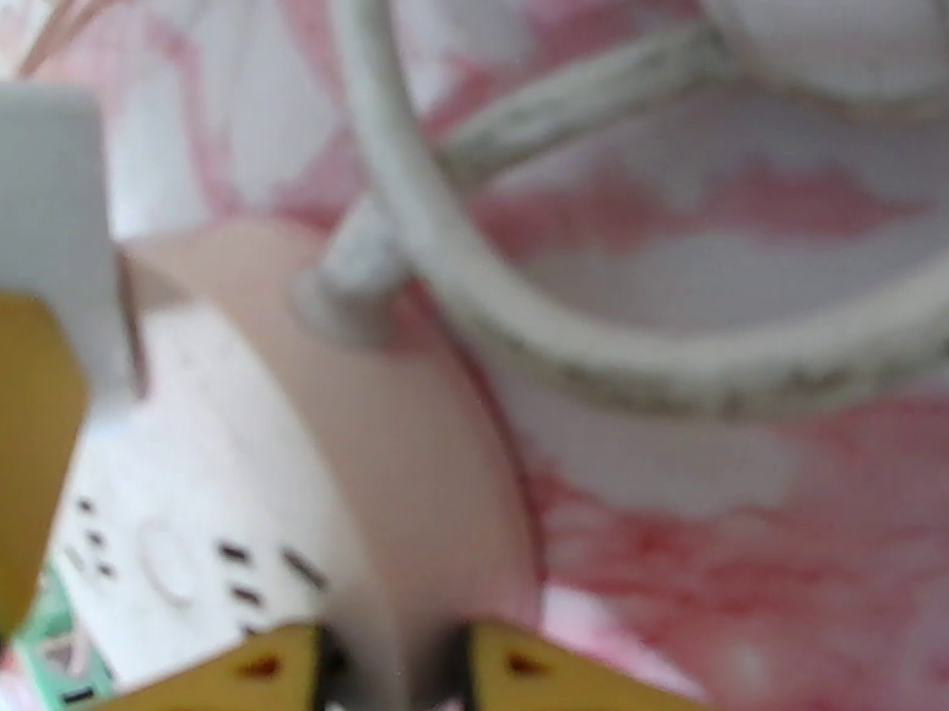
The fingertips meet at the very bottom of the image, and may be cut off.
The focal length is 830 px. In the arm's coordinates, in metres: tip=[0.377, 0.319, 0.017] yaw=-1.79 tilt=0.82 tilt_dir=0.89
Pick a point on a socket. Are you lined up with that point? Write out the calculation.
Socket: pixel (302, 455)
Where the gripper would land if lowered straight down: (419, 671)
Offset right in the image ≈ -0.011 m
Offset up in the image ≈ 0.028 m
Image right, in the arm's axes = (cos(yaw), sin(yaw)) = (cos(-1.79), sin(-1.79)) = (-0.217, -0.976)
Image up, in the arm's axes = (-sin(yaw), cos(yaw)) = (0.976, -0.217)
Move = offset right × image right + offset up × image up = -0.011 × (-0.217, -0.976) + 0.028 × (0.976, -0.217) = (0.030, 0.005) m
Goal = tip + move = (0.377, 0.319) + (0.030, 0.005) = (0.407, 0.324) m
Distance to move = √(0.030² + 0.005²) = 0.030 m
Lined up (within 0.02 m)? 0.030 ≥ 0.02, so no
